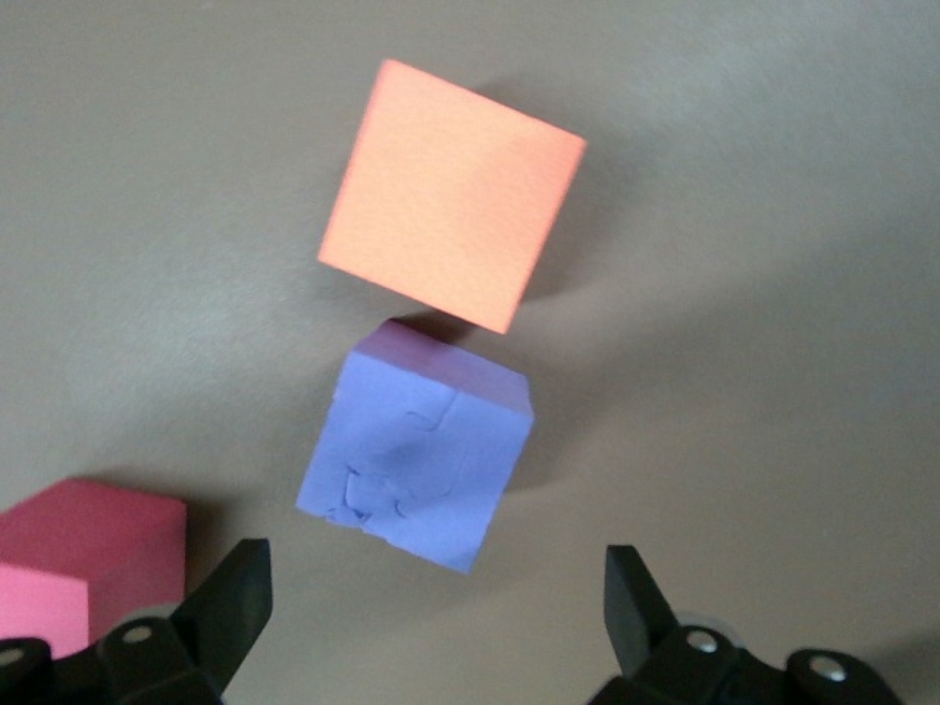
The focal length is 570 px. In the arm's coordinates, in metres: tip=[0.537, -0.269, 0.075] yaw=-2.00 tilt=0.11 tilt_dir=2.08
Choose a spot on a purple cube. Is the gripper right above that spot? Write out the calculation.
Purple cube: pixel (416, 453)
Where the gripper would land: (447, 536)
Offset right in the image ~ -0.009 m
Offset up in the image ~ 0.030 m
Image right, in the arm's axes = (cos(yaw), sin(yaw)) = (cos(-2.00), sin(-2.00)) = (-0.416, -0.909)
Image up, in the arm's axes = (-sin(yaw), cos(yaw)) = (0.909, -0.416)
Move = offset right * image right + offset up * image up = -0.009 * (-0.416, -0.909) + 0.030 * (0.909, -0.416) = (0.031, -0.004) m
Goal = tip + move = (0.537, -0.269) + (0.031, -0.004) = (0.568, -0.273) m
Distance to move = sqrt(0.031**2 + (-0.004)**2) = 0.031 m
Lined up (within 0.02 m)? 0.031 >= 0.02, so no
